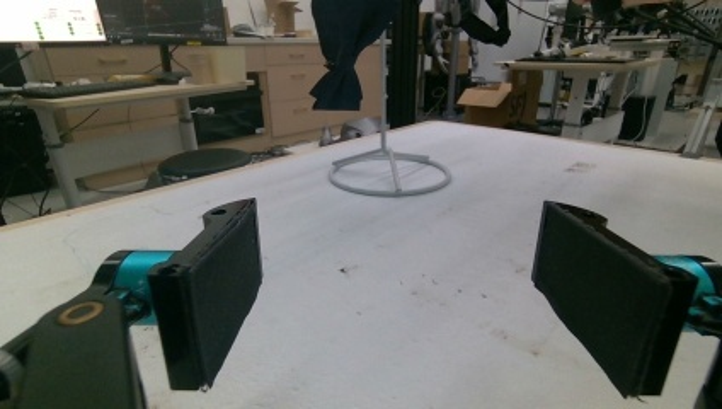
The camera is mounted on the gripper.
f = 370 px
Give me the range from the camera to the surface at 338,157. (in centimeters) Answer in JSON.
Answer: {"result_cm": 49.3}
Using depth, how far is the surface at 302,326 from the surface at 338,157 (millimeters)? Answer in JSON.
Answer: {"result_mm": 324}
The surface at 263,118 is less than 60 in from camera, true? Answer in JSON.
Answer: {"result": false}
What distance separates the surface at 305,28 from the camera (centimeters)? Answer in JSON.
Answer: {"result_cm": 308.2}
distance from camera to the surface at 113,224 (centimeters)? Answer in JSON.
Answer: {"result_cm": 31.2}
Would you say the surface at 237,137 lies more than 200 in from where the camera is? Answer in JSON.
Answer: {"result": false}
